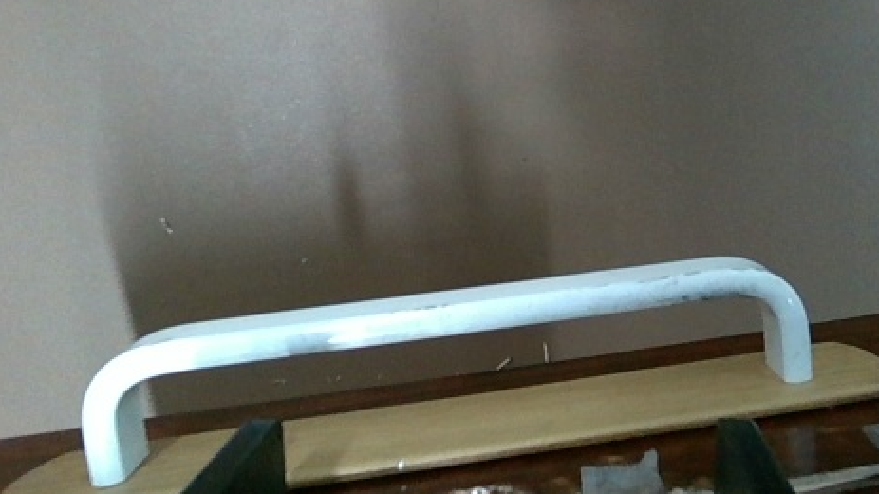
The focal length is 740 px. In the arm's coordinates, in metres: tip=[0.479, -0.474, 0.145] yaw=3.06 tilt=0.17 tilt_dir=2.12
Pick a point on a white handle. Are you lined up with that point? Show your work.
White handle: at (224, 342)
Where the gripper would land: (502, 440)
Error right in the picture ≈ -0.060 m
Error up in the picture ≈ 0.023 m
Picture right, in the arm's axes = (cos(yaw), sin(yaw)) = (cos(3.06), sin(3.06)) = (-0.997, 0.082)
Picture up, in the arm's axes = (-sin(yaw), cos(yaw)) = (-0.082, -0.997)
Move = error right × picture right + error up × picture up = -0.060 × (-0.997, 0.082) + 0.023 × (-0.082, -0.997) = (0.058, -0.028) m
Target = tip + move = (0.479, -0.474) + (0.058, -0.028) = (0.537, -0.502) m
Length of the move = √(0.058² + (-0.028)²) = 0.064 m
Lined up (within 0.02 m)? 0.064 ≥ 0.02, so no
